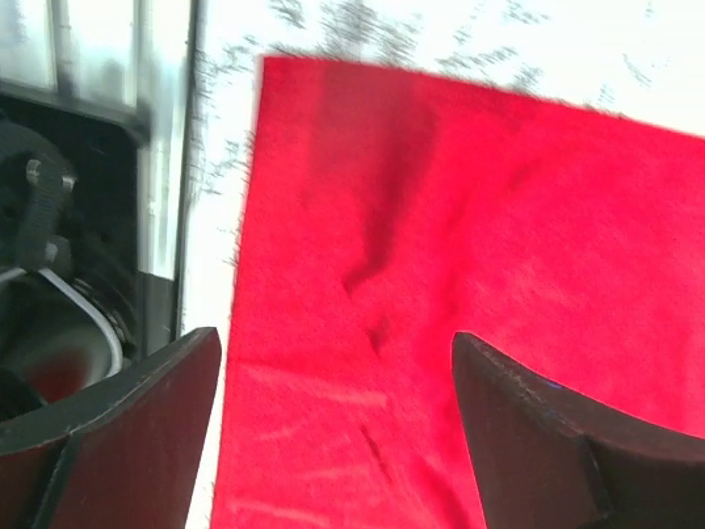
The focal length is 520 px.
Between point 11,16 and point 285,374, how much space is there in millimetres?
173

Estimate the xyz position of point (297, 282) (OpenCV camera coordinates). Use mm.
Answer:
(-23, 8, 212)

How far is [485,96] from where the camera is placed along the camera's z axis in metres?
0.169

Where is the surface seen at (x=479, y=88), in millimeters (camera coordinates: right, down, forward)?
(41, -56, 168)

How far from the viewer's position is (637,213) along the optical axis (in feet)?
0.605

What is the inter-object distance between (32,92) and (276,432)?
184mm

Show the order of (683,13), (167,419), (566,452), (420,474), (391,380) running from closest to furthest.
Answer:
(566,452), (167,419), (683,13), (391,380), (420,474)

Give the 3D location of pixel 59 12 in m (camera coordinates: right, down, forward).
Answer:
(-0.098, -0.084, 0.170)

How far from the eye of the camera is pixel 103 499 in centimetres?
7.7

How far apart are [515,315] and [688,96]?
95 millimetres

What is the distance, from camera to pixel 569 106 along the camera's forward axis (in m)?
0.168

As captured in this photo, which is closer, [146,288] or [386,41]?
[386,41]

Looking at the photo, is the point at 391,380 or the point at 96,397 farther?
the point at 391,380

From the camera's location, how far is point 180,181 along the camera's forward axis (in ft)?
0.646

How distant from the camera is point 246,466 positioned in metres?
0.277

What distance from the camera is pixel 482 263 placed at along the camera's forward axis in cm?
20.0

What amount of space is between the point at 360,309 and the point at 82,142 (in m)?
0.125

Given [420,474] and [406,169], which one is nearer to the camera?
[406,169]

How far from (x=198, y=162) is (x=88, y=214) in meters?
0.054

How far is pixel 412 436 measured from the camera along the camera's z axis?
25.2 cm

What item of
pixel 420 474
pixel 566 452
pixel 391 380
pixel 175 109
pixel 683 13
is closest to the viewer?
pixel 566 452

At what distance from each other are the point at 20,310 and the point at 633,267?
23.6 centimetres

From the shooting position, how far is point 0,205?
0.673ft
